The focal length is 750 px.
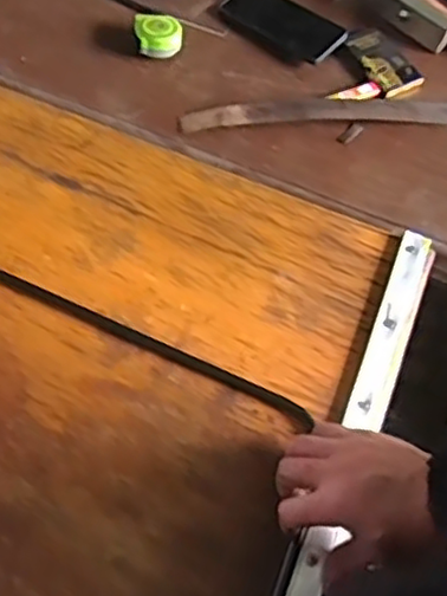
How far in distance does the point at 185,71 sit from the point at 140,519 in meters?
0.527

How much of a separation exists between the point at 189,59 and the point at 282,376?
41.7 centimetres

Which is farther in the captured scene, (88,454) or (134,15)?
(134,15)

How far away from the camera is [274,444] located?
71.9 centimetres

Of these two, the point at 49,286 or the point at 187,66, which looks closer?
the point at 49,286

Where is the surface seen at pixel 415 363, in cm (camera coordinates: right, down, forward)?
(39.9, 13.5, 164.5)

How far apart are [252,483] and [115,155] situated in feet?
1.272

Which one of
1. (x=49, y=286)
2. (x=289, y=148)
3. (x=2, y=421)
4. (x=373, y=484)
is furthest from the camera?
(x=289, y=148)

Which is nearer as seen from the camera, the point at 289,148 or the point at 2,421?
the point at 2,421

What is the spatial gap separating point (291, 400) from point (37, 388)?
0.244m

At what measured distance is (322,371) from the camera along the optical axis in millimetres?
755

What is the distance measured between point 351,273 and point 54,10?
528mm

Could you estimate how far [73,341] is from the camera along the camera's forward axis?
2.424 ft

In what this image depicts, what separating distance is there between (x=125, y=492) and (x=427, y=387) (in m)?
1.107

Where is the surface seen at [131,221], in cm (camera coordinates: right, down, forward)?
(-10.0, -8.3, 80.8)

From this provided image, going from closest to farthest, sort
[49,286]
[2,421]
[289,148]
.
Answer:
[2,421] < [49,286] < [289,148]

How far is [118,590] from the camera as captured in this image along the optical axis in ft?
2.132

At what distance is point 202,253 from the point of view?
2.629ft

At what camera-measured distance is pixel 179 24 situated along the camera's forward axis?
0.900 meters

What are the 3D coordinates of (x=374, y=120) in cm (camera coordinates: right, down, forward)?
(17.4, -20.8, 88.5)

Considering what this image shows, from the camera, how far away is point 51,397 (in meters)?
0.710

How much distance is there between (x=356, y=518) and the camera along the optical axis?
617 mm

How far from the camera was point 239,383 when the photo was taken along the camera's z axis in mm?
739
